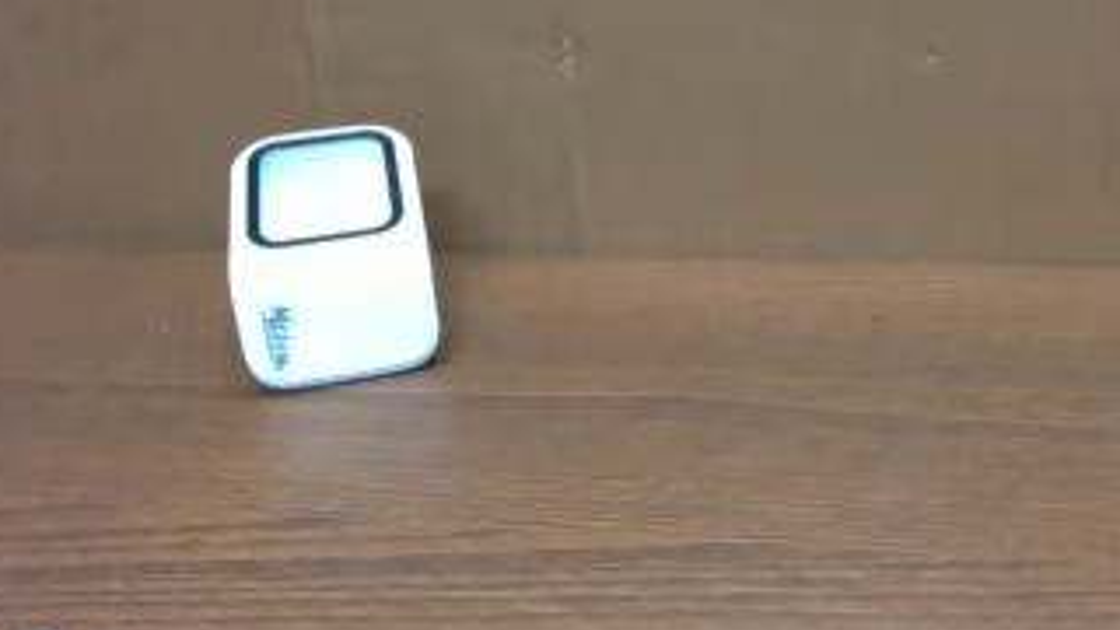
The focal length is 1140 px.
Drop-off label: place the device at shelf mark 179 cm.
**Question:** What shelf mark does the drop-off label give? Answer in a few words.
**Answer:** 179 cm

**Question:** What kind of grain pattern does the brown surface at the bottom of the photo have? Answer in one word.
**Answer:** Wood

**Question:** So how far away from us is the scanner seen at (330, 257) in this picture?
**Answer:** 52.0 cm

**Question:** The scanner seen at (330, 257) less wide than 16 cm? Answer yes or no.
**Answer:** yes

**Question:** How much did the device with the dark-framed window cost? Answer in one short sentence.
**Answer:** I can't tell its price from the photo.

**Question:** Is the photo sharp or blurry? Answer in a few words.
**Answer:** Blurry and soft

